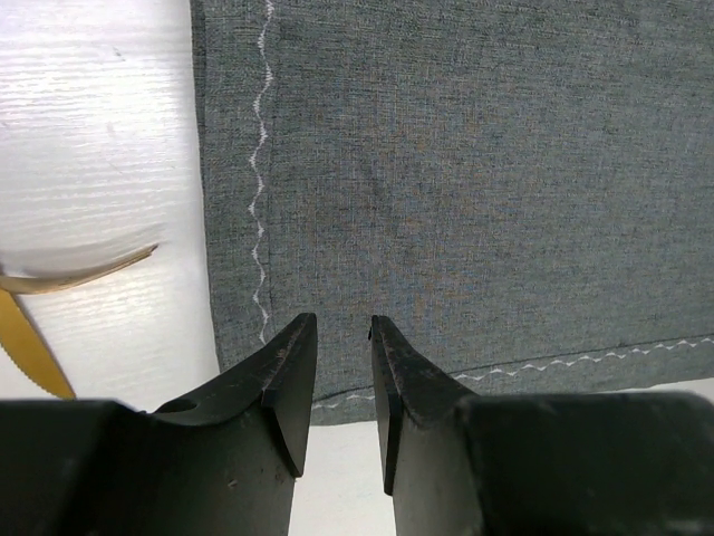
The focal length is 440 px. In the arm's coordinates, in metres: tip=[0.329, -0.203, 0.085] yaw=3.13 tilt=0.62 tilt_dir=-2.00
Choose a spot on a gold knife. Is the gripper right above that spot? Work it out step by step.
Gold knife: pixel (20, 340)
Going straight down, the gripper lands at: (308, 262)
Error right in the picture ≈ -0.128 m
Error up in the picture ≈ -0.023 m
Picture right, in the arm's axes = (cos(yaw), sin(yaw)) = (cos(3.13), sin(3.13)) = (-1.000, 0.012)
Picture up, in the arm's axes = (-sin(yaw), cos(yaw)) = (-0.012, -1.000)
Move = error right × picture right + error up × picture up = -0.128 × (-1.000, 0.012) + (-0.023) × (-0.012, -1.000) = (0.128, 0.021) m
New position = tip + move = (0.329, -0.203) + (0.128, 0.021) = (0.457, -0.182) m
Distance to move = √(0.128² + 0.021²) = 0.130 m
Lined up (within 0.02 m)? 0.130 ≥ 0.02, so no
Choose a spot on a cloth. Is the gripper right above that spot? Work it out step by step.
Cloth: pixel (480, 173)
Going straight down, the gripper lands at: (308, 262)
Error right in the picture ≈ 0.089 m
Error up in the picture ≈ 0.039 m
Picture right, in the arm's axes = (cos(yaw), sin(yaw)) = (cos(3.13), sin(3.13)) = (-1.000, 0.012)
Picture up, in the arm's axes = (-sin(yaw), cos(yaw)) = (-0.012, -1.000)
Move = error right × picture right + error up × picture up = 0.089 × (-1.000, 0.012) + 0.039 × (-0.012, -1.000) = (-0.089, -0.038) m
New position = tip + move = (0.329, -0.203) + (-0.089, -0.038) = (0.240, -0.241) m
Distance to move = √((-0.089)² + (-0.038)²) = 0.097 m
Lined up (within 0.02 m)? 0.097 ≥ 0.02, so no
